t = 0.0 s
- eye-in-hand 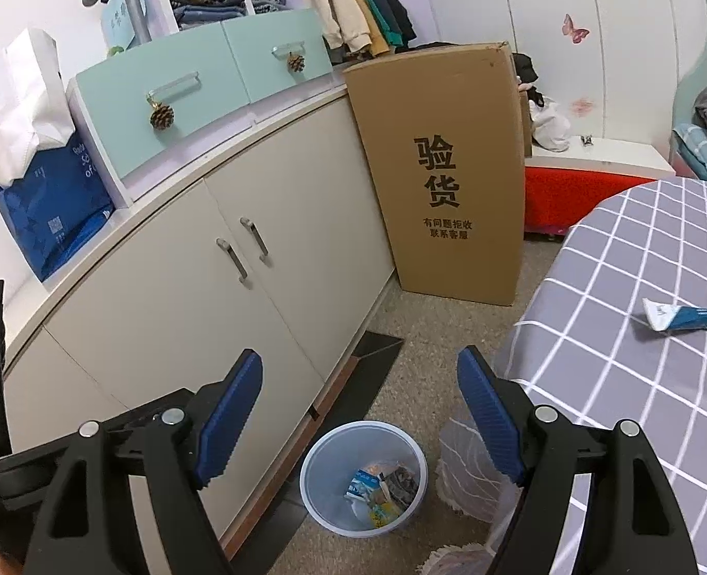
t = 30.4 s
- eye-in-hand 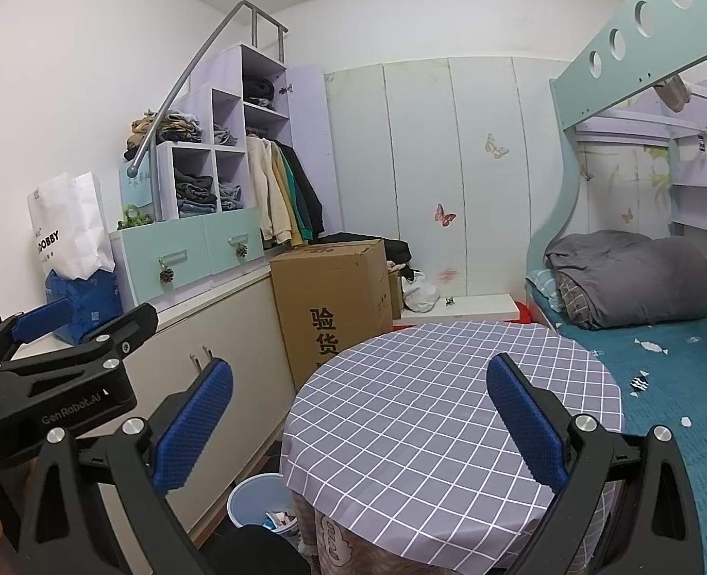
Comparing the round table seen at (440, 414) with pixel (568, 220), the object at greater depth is pixel (568, 220).
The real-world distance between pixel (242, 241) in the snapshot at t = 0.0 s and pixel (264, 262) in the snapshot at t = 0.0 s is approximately 7.6 centimetres.
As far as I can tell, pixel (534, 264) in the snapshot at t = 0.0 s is 111.5 centimetres from the camera.
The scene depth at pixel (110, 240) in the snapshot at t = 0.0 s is 37.5 centimetres.
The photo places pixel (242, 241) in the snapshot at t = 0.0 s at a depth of 60.8 centimetres.
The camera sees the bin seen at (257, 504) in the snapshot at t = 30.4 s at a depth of 83.8 centimetres.
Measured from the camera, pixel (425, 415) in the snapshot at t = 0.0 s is 84.0 centimetres away.
